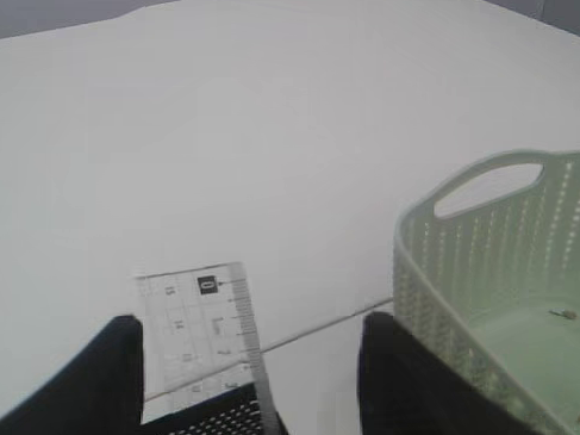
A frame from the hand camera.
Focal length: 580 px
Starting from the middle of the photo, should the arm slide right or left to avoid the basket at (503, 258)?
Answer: left
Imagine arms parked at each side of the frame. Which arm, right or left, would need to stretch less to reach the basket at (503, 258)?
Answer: right
